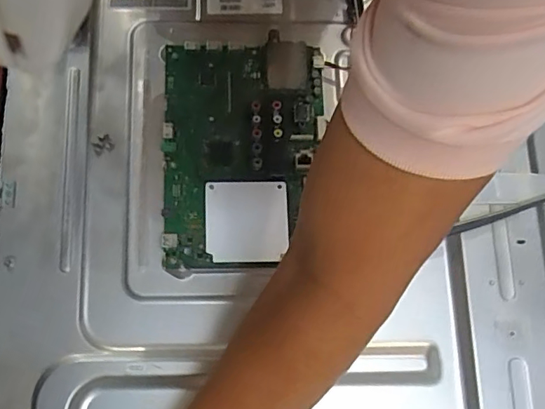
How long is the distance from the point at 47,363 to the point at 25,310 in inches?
2.01

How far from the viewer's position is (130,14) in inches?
20.26

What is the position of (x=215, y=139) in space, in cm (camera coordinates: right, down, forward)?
(-5.5, -6.1, 47.8)

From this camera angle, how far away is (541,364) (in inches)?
17.98

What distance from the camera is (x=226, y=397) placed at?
1.017 ft

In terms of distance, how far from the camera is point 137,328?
0.434 meters

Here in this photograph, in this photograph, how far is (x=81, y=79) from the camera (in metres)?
0.487

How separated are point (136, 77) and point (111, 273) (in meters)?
0.195

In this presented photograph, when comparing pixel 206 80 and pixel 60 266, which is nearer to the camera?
pixel 60 266

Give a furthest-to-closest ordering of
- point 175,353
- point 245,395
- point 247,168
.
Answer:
point 247,168 > point 175,353 > point 245,395

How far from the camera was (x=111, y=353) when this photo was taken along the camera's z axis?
423 mm

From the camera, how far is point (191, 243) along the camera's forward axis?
448 millimetres

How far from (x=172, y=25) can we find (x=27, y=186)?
8.50 inches

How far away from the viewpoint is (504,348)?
1.506 ft

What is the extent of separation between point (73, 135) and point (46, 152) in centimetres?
3.0

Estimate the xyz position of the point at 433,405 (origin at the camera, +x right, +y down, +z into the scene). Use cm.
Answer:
(13.9, 17.5, 44.4)

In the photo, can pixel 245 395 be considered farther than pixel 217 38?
No

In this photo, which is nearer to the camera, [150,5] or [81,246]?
[81,246]

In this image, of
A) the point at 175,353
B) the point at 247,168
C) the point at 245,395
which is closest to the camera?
the point at 245,395

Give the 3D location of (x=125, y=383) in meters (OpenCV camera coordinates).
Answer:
(-0.127, 0.154, 0.415)

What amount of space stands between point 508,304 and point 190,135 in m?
0.327

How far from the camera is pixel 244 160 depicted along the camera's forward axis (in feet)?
1.564

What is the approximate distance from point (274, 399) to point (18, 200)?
0.305 m
